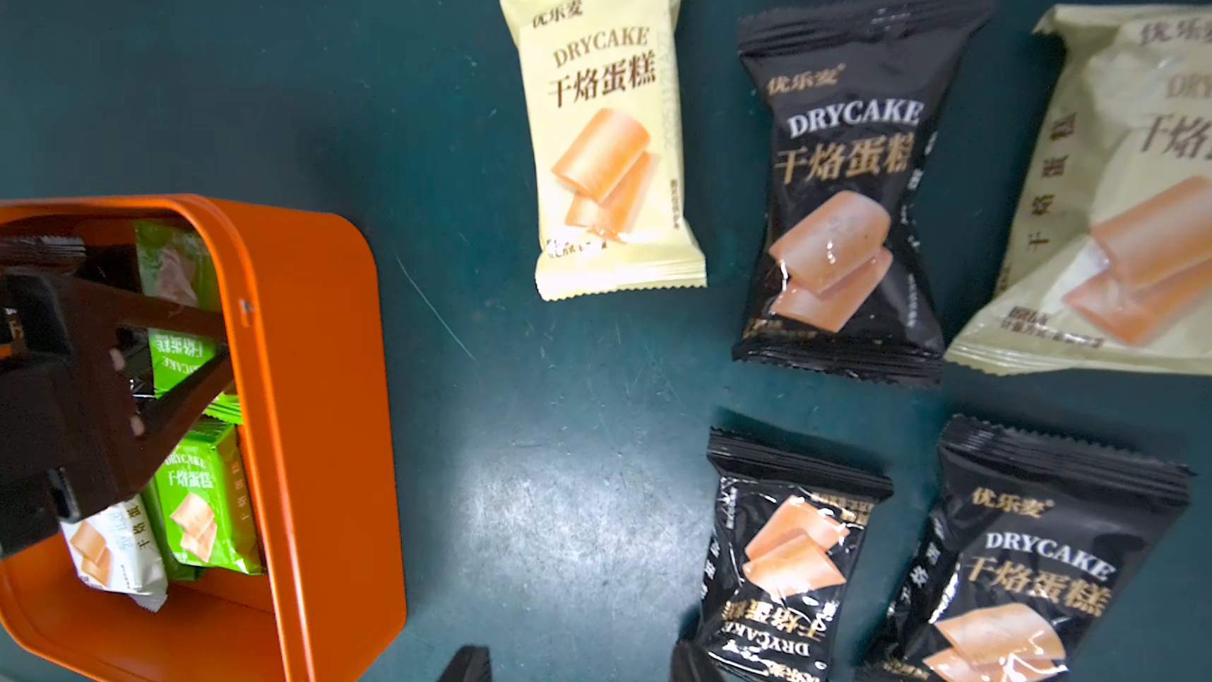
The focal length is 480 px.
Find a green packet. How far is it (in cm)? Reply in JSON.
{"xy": [179, 278], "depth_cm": 18.4}
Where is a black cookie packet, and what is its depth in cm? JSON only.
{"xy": [791, 504], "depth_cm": 14.5}
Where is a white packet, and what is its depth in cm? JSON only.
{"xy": [113, 546], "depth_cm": 22.5}
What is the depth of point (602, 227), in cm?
14.6
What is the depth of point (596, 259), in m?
0.15
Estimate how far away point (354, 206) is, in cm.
18.8
